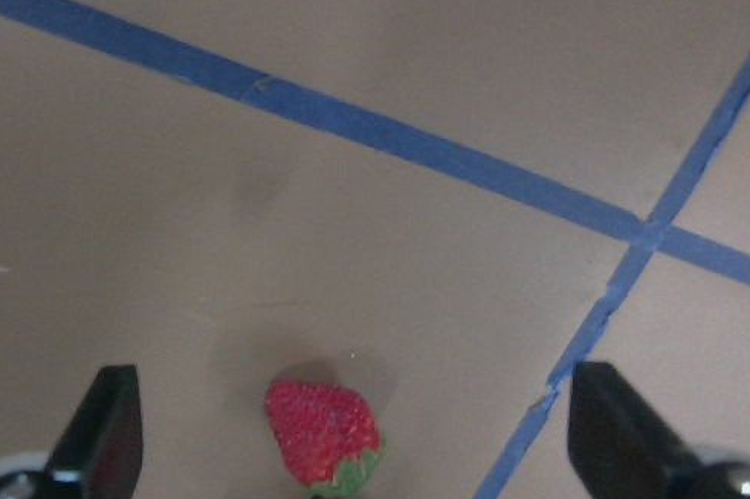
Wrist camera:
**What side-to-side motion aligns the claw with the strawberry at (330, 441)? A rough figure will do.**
Left by 4 mm

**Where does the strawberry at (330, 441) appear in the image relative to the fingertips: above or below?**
Below

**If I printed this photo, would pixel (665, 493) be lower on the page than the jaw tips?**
Yes

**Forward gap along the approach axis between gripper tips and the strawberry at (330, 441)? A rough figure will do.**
Roughly 40 mm

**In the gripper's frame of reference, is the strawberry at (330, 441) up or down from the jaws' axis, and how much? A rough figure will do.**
Down by 37 mm

